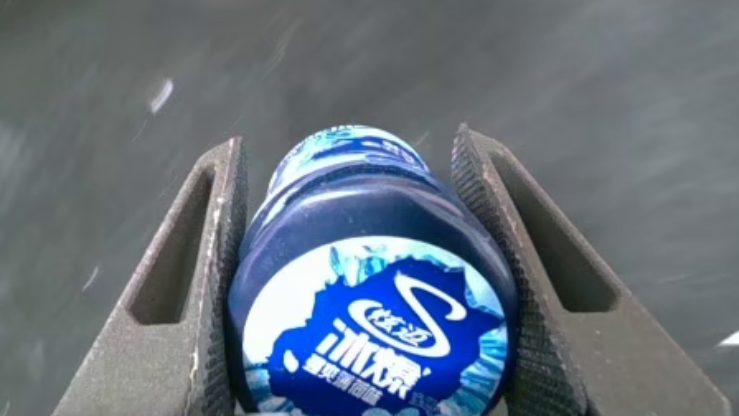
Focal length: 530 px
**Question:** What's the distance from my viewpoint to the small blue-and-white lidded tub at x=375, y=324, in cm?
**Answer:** around 8 centimetres

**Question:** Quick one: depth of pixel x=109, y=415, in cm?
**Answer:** around 7 centimetres

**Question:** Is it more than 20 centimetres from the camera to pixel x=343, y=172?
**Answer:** no

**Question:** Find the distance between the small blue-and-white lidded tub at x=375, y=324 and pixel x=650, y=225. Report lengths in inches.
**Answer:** around 8 inches

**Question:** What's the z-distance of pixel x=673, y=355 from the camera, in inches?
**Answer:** around 3 inches

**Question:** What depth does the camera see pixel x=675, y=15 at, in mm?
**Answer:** around 226 millimetres

